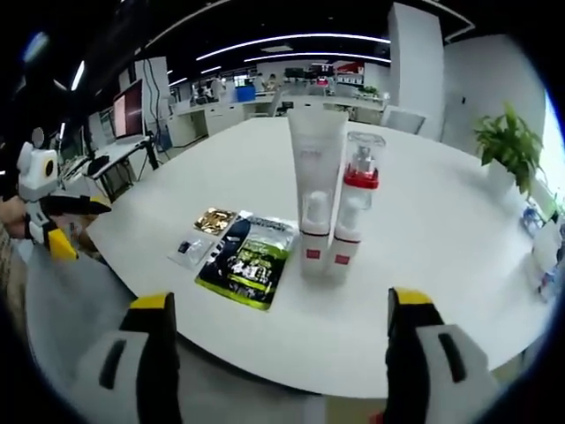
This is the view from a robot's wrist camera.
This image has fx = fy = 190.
> By what amount is the white table at (424, 247) deeper than the red-collared pump bottle at (362, 172)?
Options: 27 in | 3 in | 12 in | 6 in
3 in
> Given the tall white tube at (317, 163) and the spot at (409, 256), return the one farther from the camera.
Options: the spot at (409, 256) | the tall white tube at (317, 163)
the spot at (409, 256)
> The spot at (387, 70) and the green-black sachet at (250, 261): which is further from the camera?
Options: the green-black sachet at (250, 261) | the spot at (387, 70)
the spot at (387, 70)
> Has the spot at (403, 304) got more than 4.6 in of space between it and the camera?
Options: No | Yes
No
> What's the camera's distance to the spot at (252, 329)?
Options: 14 in | 5 in | 7 in | 10 in
7 in
> distance from camera to the spot at (124, 222)?
Options: 3 in | 2 in | 7 in | 14 in
14 in
> Report the depth value at the spot at (280, 153).
Options: 11 in | 5 in | 22 in | 47 in
22 in
> Estimate the distance between the camera and the spot at (432, 219).
Options: 11 in | 24 in
11 in
